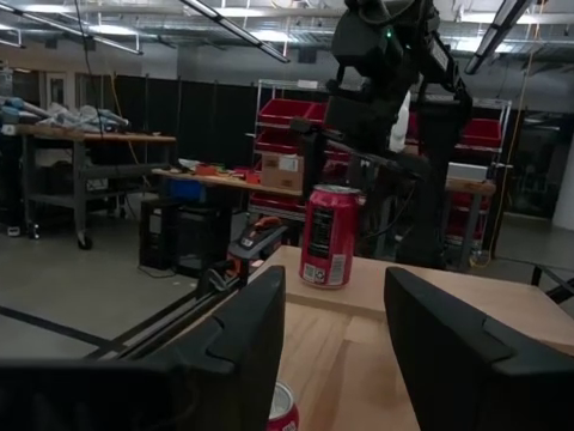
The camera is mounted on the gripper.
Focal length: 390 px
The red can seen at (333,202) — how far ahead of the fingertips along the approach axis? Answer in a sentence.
Measured along the approach axis, the fingertips are short of the red can seen at (333,202) by 34.0 centimeters.
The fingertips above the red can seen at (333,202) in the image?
No.
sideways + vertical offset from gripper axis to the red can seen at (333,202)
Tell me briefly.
It's 2.4 centimeters right and 8.3 centimeters down.
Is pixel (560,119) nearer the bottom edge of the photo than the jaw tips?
No.
